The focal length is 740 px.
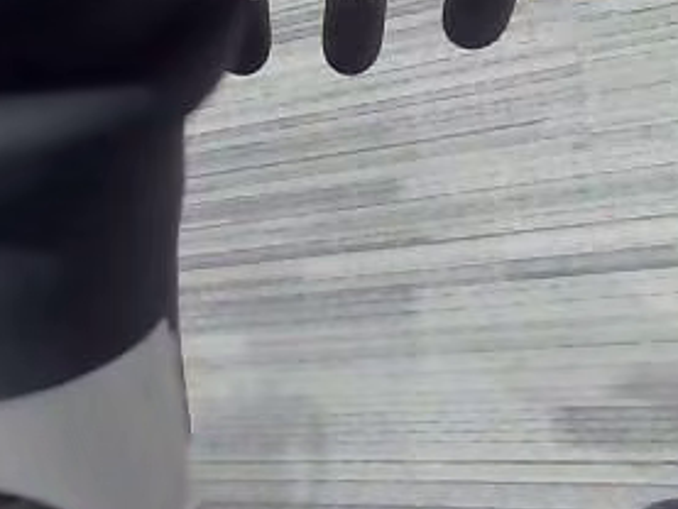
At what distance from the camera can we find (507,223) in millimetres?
633

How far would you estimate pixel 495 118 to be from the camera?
651 mm

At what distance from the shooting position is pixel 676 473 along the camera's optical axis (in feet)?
1.874

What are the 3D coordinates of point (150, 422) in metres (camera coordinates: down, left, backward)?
(0.016, 0.018, -0.069)

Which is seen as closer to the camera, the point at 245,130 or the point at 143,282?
the point at 143,282

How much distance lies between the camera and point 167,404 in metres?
0.071

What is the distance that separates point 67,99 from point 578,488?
1.986 ft

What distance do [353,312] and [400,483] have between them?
0.146 m

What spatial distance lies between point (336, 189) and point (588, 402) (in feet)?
0.888

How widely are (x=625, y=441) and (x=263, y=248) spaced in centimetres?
33.5

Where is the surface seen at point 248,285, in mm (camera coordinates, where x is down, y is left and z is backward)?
(28, 85, -691)

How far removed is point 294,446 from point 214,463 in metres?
0.081

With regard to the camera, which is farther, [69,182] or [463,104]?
[463,104]

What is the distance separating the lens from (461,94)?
2.178ft

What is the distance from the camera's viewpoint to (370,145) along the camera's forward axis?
67.9 centimetres

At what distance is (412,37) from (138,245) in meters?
0.668

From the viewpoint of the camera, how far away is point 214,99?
0.740m

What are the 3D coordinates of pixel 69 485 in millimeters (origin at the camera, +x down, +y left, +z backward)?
(21, 25, -66)

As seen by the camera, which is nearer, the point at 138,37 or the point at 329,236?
the point at 138,37

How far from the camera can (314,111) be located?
0.703 metres

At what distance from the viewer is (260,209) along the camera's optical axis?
702 mm
